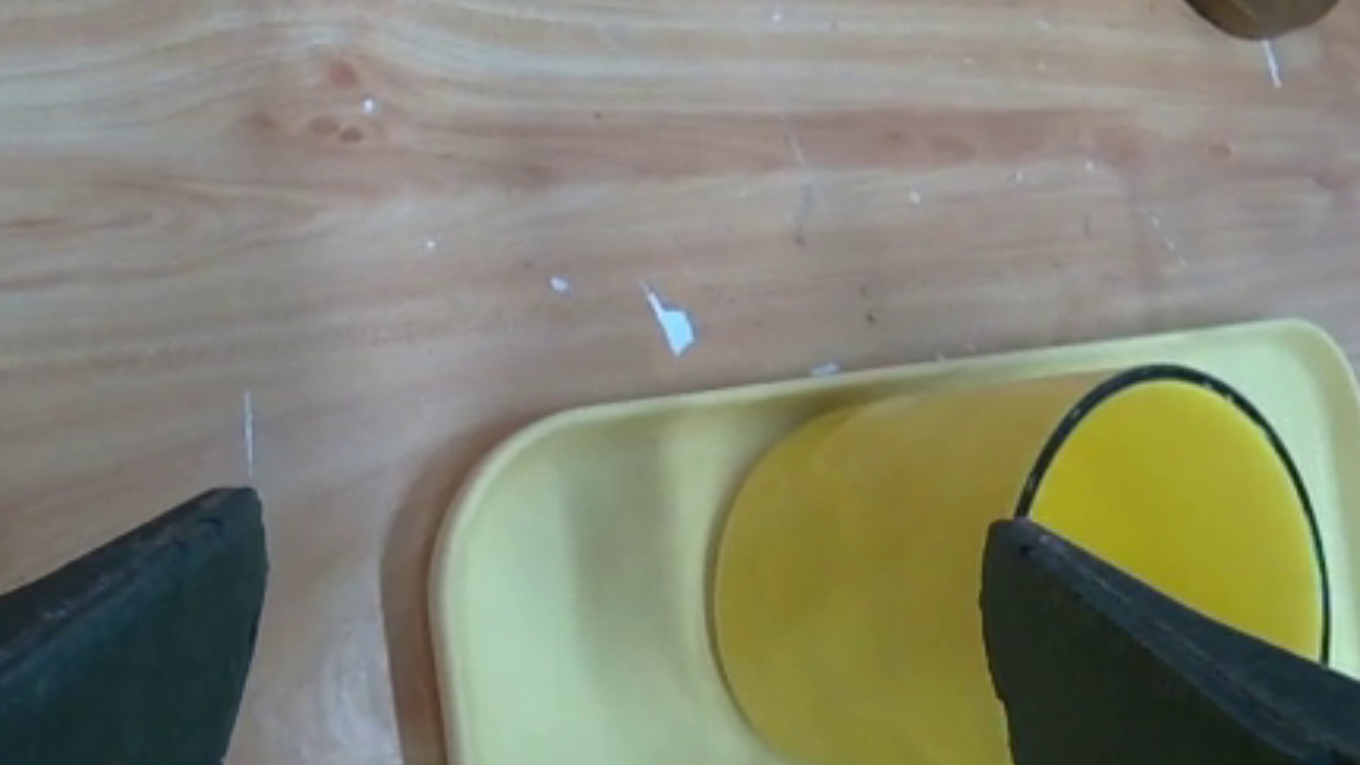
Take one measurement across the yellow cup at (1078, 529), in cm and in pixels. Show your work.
True span ≈ 11.1 cm
Endpoints: (766, 738), (1254, 413)
Span in the image = √((1254 − 766)² + (738 − 413)²) = 586 px
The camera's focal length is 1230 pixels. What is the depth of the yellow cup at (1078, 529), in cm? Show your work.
Distance from the camera = focal length × true span / span in the image = 1230 × 11.1 / 586 = 23.3 cm
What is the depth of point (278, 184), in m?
0.222
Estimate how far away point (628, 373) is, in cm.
25.7
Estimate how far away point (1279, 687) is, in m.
0.092
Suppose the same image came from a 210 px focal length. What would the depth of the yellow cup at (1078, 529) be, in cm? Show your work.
Distance from the camera = focal length × true span / span in the image = 210 × 11.1 / 586 = 4.0 cm
